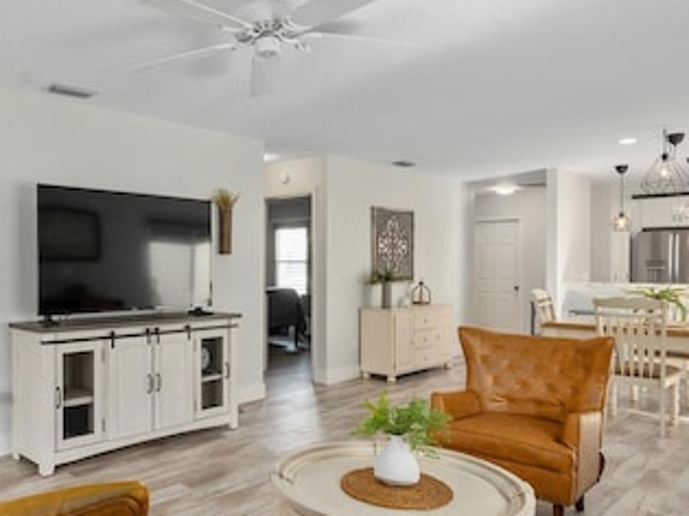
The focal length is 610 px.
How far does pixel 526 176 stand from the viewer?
28.4 feet

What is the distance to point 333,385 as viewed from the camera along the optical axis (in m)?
6.49

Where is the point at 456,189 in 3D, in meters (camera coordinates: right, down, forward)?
(1.44, -0.95, 9.04)

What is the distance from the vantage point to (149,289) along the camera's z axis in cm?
429

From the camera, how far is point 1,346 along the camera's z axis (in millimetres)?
3644

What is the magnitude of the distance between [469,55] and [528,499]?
2450 mm

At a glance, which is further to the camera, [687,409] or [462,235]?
[462,235]

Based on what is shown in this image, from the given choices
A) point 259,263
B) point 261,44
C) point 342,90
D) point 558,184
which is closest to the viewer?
point 261,44

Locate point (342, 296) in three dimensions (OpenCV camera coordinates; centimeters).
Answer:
(-8, 43, 682)

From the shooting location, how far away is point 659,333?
5.06m

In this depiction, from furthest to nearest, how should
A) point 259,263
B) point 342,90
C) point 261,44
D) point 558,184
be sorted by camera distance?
point 558,184 → point 259,263 → point 342,90 → point 261,44

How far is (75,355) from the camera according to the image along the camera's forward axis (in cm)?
369

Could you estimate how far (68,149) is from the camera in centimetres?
408

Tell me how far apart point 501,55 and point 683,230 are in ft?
24.8

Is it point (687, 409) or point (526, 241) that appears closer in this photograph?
point (687, 409)

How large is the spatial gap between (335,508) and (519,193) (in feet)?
26.0

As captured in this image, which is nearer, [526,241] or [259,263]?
[259,263]

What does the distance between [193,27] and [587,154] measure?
5303mm

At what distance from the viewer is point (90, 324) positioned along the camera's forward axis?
3876 millimetres

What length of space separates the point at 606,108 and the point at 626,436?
7.99ft

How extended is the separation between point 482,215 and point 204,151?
18.1 ft

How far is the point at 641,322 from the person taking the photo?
5162 millimetres

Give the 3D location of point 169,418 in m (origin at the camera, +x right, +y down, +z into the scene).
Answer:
(-1.23, 1.12, 4.05)
